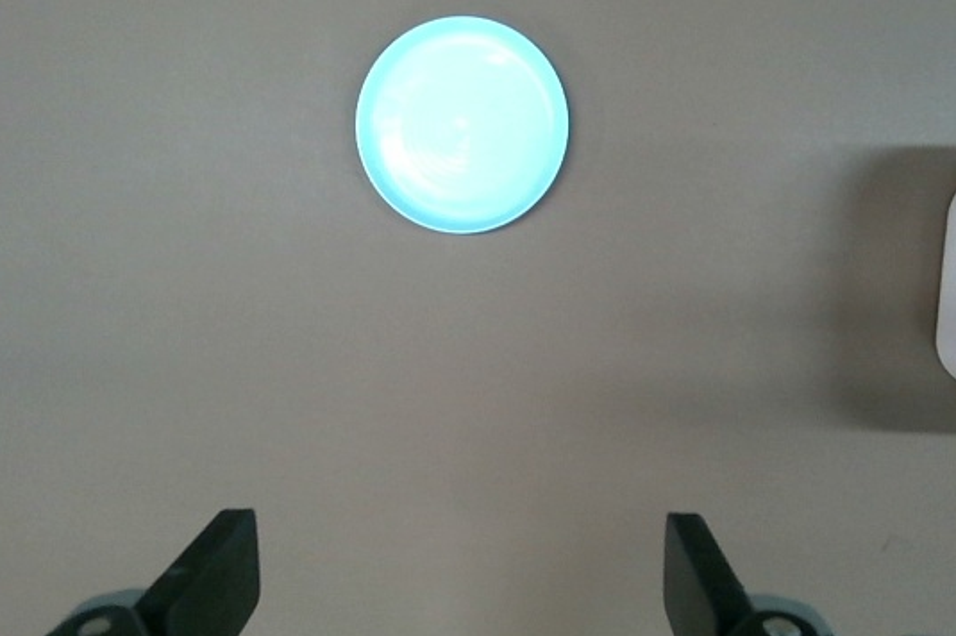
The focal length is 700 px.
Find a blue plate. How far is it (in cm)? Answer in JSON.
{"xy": [460, 111], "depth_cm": 61.1}
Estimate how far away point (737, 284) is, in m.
0.625
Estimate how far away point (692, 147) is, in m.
0.614
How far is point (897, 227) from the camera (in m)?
0.613
